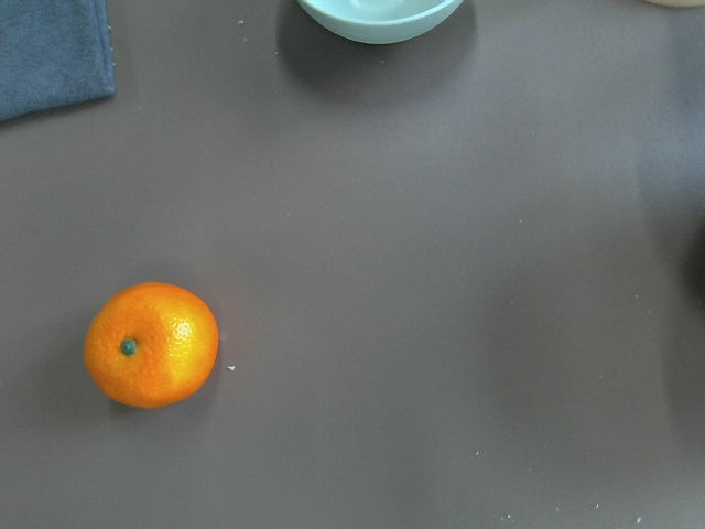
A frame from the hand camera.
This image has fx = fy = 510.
### I'm trying to figure out if the surface at x=250, y=236 or the surface at x=179, y=334 is closer to the camera. Which?
surface at x=179, y=334

### If I'm looking through this camera, how far away is the surface at x=296, y=443? (Unit: centimeters) Leave out the unit.
31.6

### I need to know: is the surface at x=517, y=203 over 60 centimeters from the camera? Write 1 for yes and 0 for no.
0

### Distance between the surface at x=307, y=390 and the surface at x=250, y=236 please
(Unit: centimeters) Leave out the unit.
10.7

